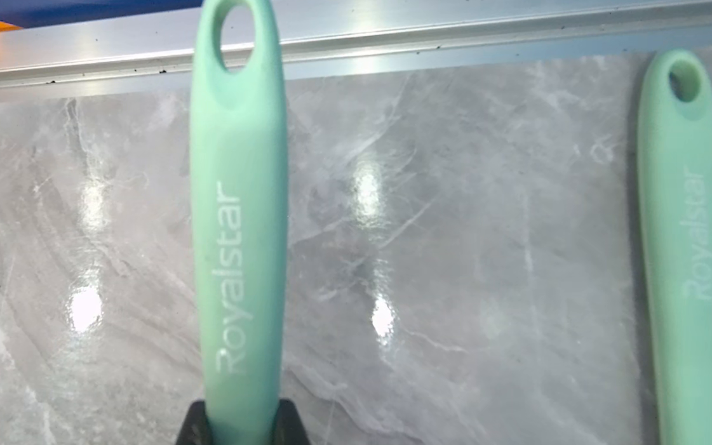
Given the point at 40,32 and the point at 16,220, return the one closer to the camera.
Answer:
the point at 16,220
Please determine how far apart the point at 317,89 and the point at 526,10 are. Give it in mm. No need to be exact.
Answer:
approx. 86 mm
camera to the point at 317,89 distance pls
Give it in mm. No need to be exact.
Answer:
approx. 161 mm
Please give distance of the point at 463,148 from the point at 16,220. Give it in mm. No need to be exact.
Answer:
approx. 178 mm
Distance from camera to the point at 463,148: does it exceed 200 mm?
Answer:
no
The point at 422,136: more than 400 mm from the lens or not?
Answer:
no
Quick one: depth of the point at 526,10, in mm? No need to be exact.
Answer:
approx. 181 mm
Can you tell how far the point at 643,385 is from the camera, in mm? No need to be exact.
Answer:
approx. 155 mm
